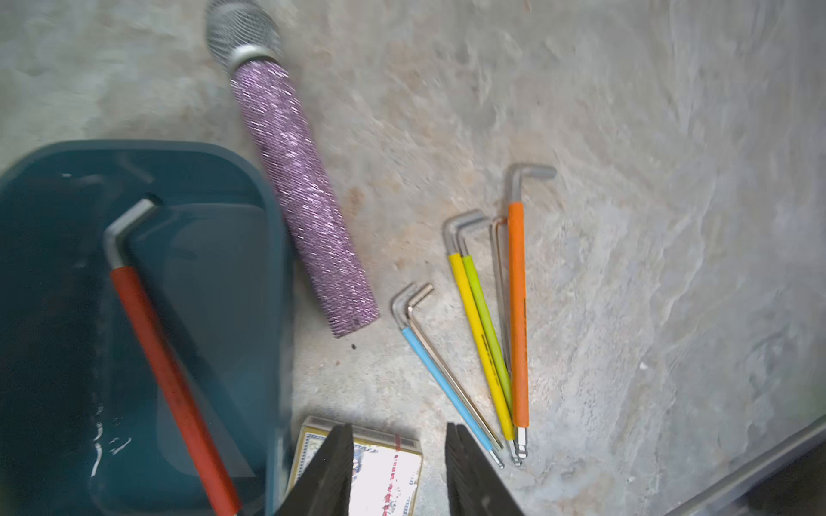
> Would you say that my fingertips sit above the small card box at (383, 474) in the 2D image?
Yes.
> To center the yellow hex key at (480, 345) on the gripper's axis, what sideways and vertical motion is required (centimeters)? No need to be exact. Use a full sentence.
The alignment correction needed for the yellow hex key at (480, 345) in the tool frame is 6 cm right and 6 cm down.
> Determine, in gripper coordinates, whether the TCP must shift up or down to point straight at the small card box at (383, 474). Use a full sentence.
For pointing at the small card box at (383, 474), the required vertical shift in the end effector's frame is down.
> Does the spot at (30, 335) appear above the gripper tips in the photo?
Yes.
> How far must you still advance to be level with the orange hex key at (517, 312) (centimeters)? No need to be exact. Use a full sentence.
In the pointing direction, the distance still to close between the jaws and the orange hex key at (517, 312) is 12 cm.
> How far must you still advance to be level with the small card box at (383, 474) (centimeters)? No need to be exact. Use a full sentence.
In the pointing direction, the distance still to close between the jaws and the small card box at (383, 474) is 5 cm.
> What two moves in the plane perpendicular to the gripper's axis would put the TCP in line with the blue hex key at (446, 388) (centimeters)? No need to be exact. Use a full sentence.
The in-plane displacement from the gripper axis to the blue hex key at (446, 388) amounts to 3 cm right and 9 cm down.
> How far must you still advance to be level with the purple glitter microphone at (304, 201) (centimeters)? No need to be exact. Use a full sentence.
In the pointing direction, the distance still to close between the jaws and the purple glitter microphone at (304, 201) is 13 cm.
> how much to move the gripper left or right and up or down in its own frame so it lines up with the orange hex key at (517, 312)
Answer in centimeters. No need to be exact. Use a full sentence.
The alignment correction needed for the orange hex key at (517, 312) in the tool frame is 9 cm right and 4 cm down.
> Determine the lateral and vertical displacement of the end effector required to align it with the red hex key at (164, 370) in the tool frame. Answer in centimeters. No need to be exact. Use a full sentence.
The alignment correction needed for the red hex key at (164, 370) in the gripper's own frame is 16 cm left and 6 cm down.
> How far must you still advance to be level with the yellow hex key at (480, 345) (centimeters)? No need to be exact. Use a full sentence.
In the pointing direction, the distance still to close between the jaws and the yellow hex key at (480, 345) is 11 cm.
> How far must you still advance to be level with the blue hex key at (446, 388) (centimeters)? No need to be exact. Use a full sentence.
In the pointing direction, the distance still to close between the jaws and the blue hex key at (446, 388) is 9 cm.
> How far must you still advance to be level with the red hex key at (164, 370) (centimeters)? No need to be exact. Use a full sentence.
In the pointing direction, the distance still to close between the jaws and the red hex key at (164, 370) is 8 cm.
